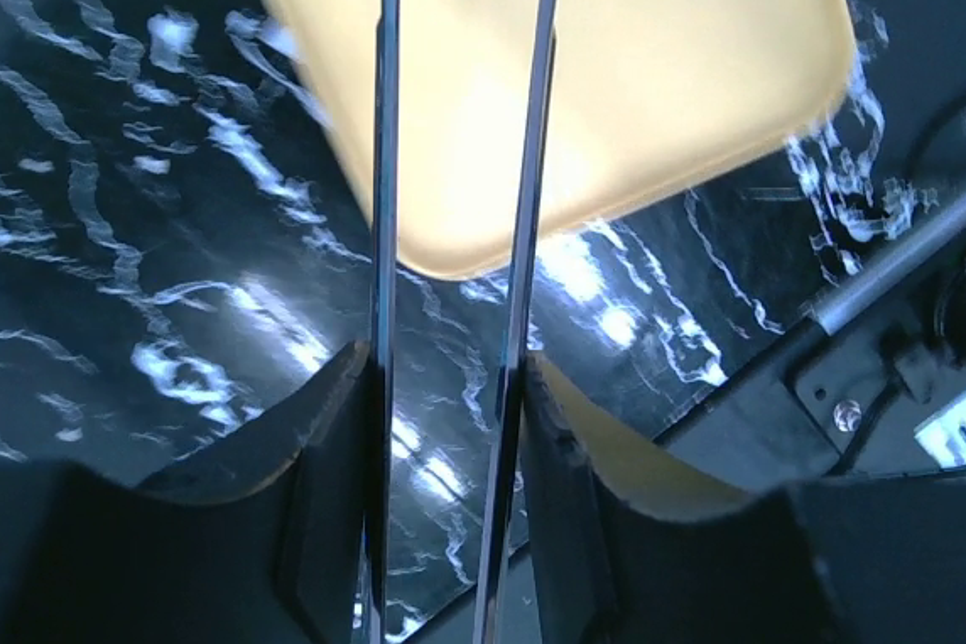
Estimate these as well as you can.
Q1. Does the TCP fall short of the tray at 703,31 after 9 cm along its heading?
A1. yes

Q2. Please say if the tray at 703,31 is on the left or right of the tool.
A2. Right for the tray at 703,31.

